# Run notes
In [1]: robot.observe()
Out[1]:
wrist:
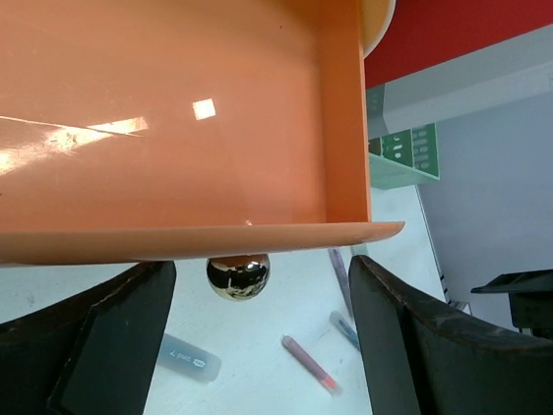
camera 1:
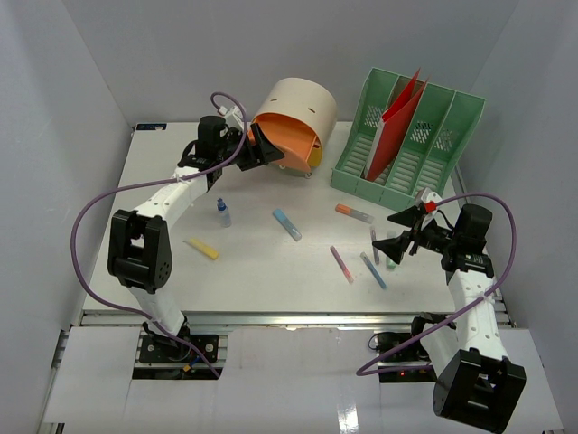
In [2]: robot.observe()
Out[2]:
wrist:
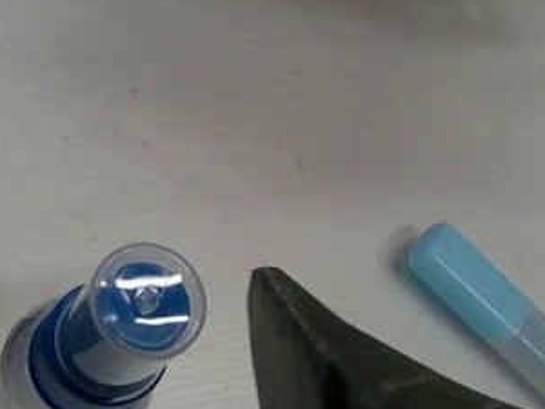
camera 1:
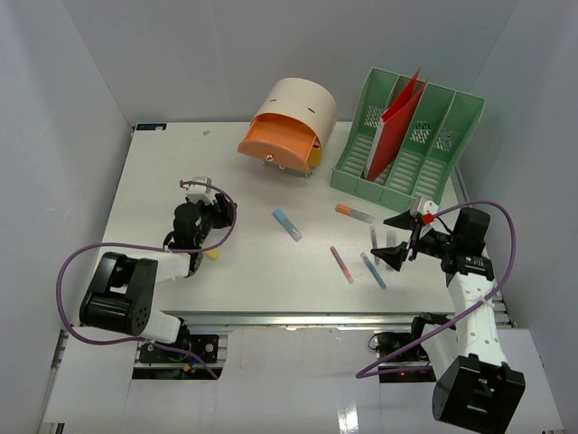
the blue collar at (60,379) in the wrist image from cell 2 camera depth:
4.7 inches.
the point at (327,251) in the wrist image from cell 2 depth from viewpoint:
10.7 inches.
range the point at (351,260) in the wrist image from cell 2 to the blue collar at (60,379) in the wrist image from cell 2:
6.6 inches.
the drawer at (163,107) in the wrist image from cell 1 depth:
6.1 inches.
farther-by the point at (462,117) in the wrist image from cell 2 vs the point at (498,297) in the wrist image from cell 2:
2.2 inches.
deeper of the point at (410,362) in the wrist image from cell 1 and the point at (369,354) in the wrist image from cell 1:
The point at (369,354) in the wrist image from cell 1.
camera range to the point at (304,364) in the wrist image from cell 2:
3.8 inches.
